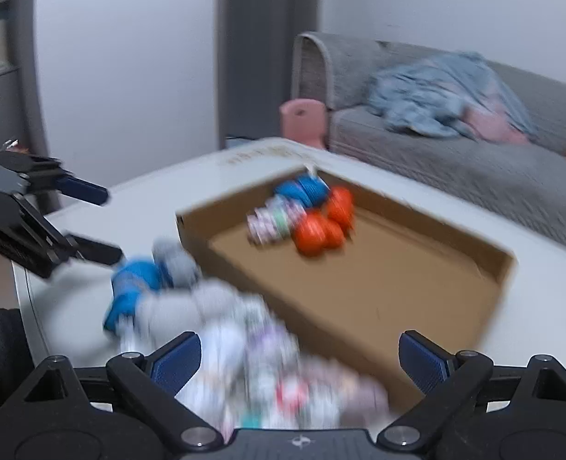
**distance camera the box located at (349,274)
Answer in feet. Reply in plain English.**
The box located at (349,274) has a depth from the camera of 1.2 ft.

**Give me the range from the camera to the point at (152,166). Answer in feet. Reply in plain English.**
The range from the camera to the point at (152,166) is 4.8 ft.

**Estimate how far from the lens the point at (464,16) is. Answer in feet. Reply in plain English.**
From where the picture was taken, the point at (464,16) is about 4.5 ft away.

**Camera-wise, the point at (199,387) or the point at (146,150), which is closer? Reply in plain English.**
The point at (199,387) and the point at (146,150) differ in depth, and the closer of them is the point at (199,387).

**How much distance separates the camera from the point at (367,24) in feet? Reply in plain English.**
The point at (367,24) sits 5.7 ft from the camera.

